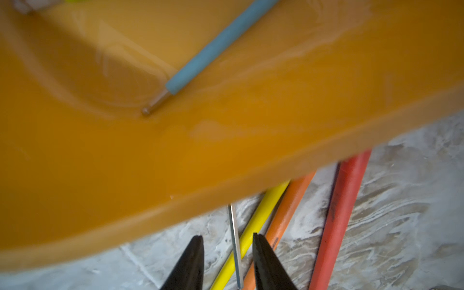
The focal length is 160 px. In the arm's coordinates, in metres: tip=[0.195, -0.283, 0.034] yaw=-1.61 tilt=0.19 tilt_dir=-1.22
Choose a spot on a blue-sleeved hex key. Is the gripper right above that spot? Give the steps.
Blue-sleeved hex key: pixel (213, 50)
Where the gripper would land: (223, 211)
Error right in the picture ≈ -0.004 m
Error up in the picture ≈ 0.095 m
Picture right, in the arm's axes = (cos(yaw), sin(yaw)) = (cos(-1.61), sin(-1.61)) = (-0.039, -0.999)
Picture up, in the arm's axes = (-sin(yaw), cos(yaw)) = (0.999, -0.039)
Move = error right × picture right + error up × picture up = -0.004 × (-0.039, -0.999) + 0.095 × (0.999, -0.039) = (0.095, 0.000) m
New position = tip + move = (0.195, -0.283) + (0.095, 0.000) = (0.290, -0.283) m
Distance to move = √(0.095² + 0.000²) = 0.095 m
Lined up (within 0.02 m)? 0.095 ≥ 0.02, so no
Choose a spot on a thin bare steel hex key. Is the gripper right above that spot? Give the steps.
Thin bare steel hex key: pixel (235, 251)
Where the gripper would land: (223, 211)
Error right in the picture ≈ 0.007 m
Error up in the picture ≈ -0.030 m
Picture right, in the arm's axes = (cos(yaw), sin(yaw)) = (cos(-1.61), sin(-1.61)) = (-0.039, -0.999)
Picture up, in the arm's axes = (-sin(yaw), cos(yaw)) = (0.999, -0.039)
Move = error right × picture right + error up × picture up = 0.007 × (-0.039, -0.999) + (-0.030) × (0.999, -0.039) = (-0.030, -0.006) m
New position = tip + move = (0.195, -0.283) + (-0.030, -0.006) = (0.165, -0.289) m
Distance to move = √((-0.030)² + (-0.006)²) = 0.031 m
Lined up (within 0.02 m)? 0.031 ≥ 0.02, so no
